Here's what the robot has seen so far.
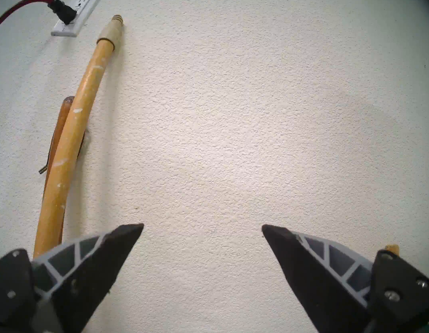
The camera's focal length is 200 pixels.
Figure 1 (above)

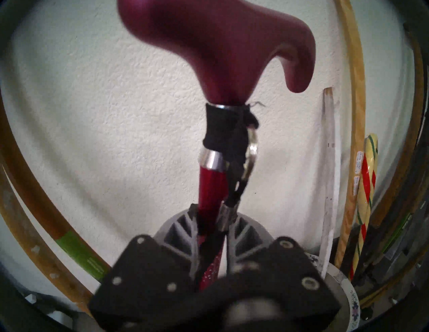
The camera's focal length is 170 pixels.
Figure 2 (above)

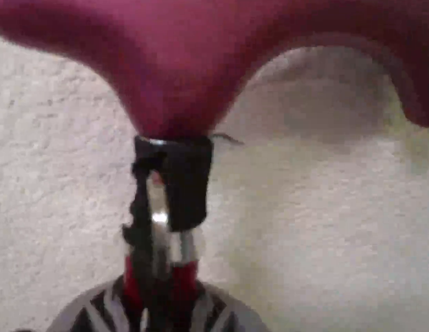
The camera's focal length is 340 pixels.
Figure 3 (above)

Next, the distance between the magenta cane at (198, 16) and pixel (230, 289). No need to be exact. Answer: 0.12 m.
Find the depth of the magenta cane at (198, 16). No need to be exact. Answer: 0.06 m.
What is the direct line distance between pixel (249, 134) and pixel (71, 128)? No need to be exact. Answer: 0.06 m.
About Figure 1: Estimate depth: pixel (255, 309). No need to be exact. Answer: 0.25 m.
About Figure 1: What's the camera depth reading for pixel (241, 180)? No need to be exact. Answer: 0.27 m.
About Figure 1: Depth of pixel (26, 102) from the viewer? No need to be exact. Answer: 0.27 m.
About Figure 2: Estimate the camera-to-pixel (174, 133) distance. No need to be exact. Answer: 0.23 m.
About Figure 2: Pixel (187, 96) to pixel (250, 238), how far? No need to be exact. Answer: 0.18 m.
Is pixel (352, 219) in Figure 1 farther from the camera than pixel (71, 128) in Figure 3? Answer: Yes.
